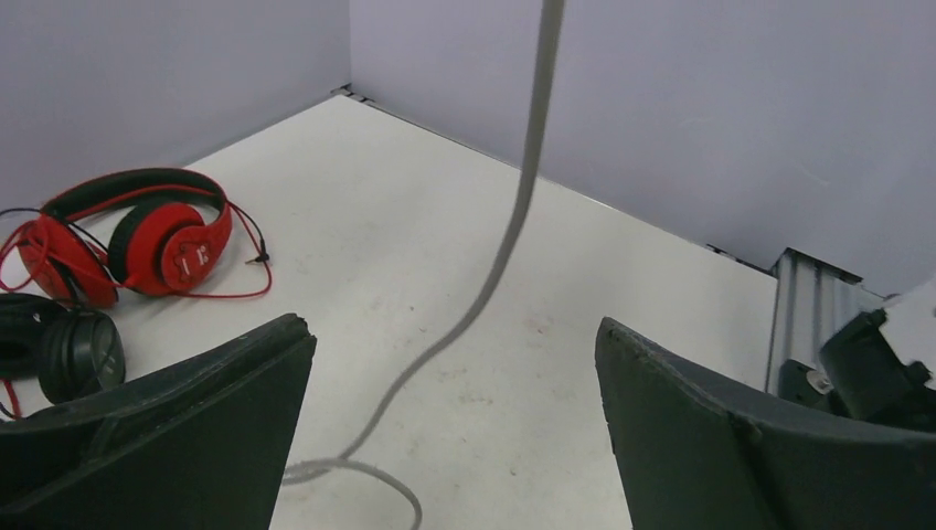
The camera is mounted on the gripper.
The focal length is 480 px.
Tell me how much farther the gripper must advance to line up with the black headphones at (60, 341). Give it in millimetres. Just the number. 86
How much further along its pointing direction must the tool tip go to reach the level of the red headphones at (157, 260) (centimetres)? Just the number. 17.9
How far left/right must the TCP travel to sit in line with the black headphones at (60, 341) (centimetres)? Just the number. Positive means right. -28.0
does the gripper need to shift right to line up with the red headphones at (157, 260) nope
